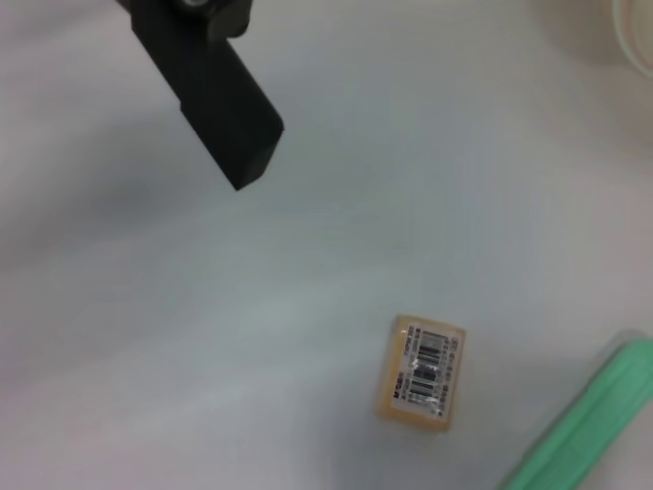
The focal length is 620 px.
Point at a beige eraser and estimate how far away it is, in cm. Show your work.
Location: (422, 368)
Edge pixels: (412, 423), (433, 321)
Span in pixels = sqrt((433 - 412)^2 + (423 - 321)^2) = 104 px
Real span ≈ 3.2 cm
Distance from the camera = focal length * real span / span in pixels = 620 * 3.2 / 104 = 19.1 cm
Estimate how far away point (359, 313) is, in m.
0.205
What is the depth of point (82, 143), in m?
0.220
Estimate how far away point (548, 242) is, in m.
0.212
